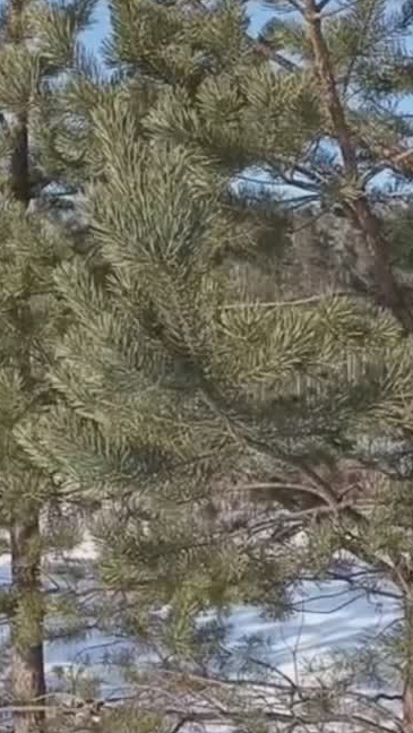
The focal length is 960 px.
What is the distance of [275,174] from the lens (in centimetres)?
237

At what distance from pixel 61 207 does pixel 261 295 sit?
52.9 inches

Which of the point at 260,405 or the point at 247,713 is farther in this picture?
the point at 247,713

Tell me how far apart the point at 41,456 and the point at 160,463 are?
0.29m

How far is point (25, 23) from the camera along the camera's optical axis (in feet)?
10.2

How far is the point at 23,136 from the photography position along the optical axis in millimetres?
3729

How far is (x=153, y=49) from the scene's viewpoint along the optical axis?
2437 mm

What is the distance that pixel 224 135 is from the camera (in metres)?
2.19

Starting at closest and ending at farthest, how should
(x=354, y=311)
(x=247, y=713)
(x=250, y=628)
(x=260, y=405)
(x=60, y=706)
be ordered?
(x=260, y=405) → (x=354, y=311) → (x=247, y=713) → (x=60, y=706) → (x=250, y=628)

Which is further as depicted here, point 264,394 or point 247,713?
point 247,713

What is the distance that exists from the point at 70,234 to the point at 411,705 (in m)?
1.92

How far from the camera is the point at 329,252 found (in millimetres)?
3614

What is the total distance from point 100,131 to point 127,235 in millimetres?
374

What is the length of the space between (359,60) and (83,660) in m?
2.19

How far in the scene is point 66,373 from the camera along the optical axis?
215 cm

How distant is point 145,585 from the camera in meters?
2.61

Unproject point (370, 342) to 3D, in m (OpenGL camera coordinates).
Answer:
(0.36, 0.05, -2.12)

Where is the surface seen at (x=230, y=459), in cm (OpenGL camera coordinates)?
(6, -23, -233)

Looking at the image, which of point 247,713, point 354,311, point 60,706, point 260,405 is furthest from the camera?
point 60,706

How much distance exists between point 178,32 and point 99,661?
2.17 m

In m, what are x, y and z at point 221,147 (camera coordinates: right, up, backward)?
(0.03, 0.49, -2.20)

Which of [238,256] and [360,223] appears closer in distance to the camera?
[360,223]

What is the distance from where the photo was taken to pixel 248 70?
227 cm
